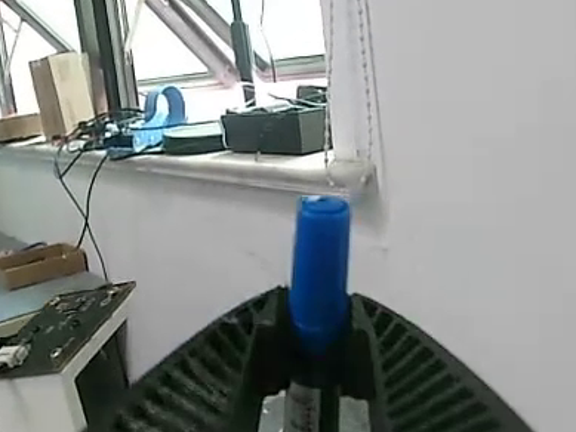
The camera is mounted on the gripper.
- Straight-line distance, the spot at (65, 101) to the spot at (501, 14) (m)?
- 1.20 meters
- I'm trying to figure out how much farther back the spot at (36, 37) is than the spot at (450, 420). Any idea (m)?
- 1.91 meters
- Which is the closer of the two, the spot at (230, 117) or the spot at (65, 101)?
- The spot at (230, 117)
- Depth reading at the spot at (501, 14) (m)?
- 0.54 meters
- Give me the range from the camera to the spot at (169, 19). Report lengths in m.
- 1.40 meters
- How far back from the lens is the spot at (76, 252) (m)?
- 1.54 meters
